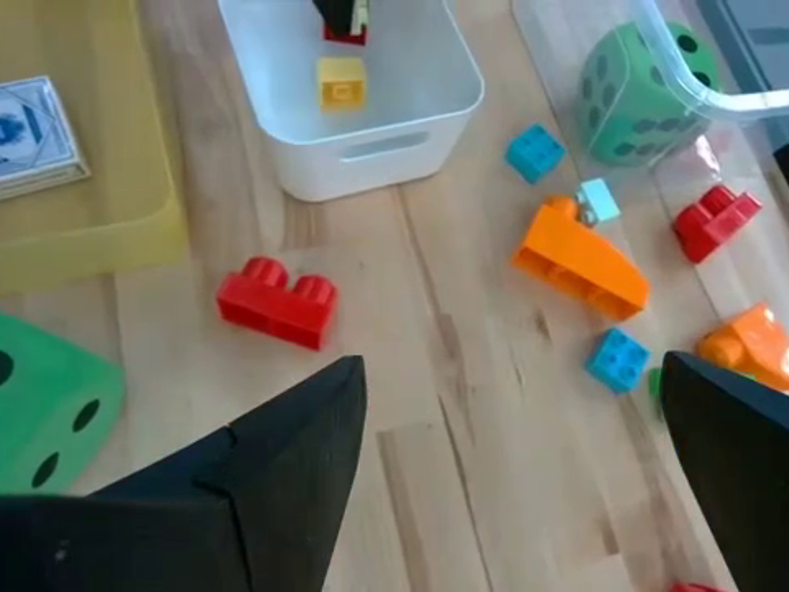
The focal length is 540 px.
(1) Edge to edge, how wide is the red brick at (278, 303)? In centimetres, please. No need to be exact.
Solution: 4 cm wide.
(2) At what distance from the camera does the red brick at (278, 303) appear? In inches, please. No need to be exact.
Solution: The camera is 12 in from the red brick at (278, 303).
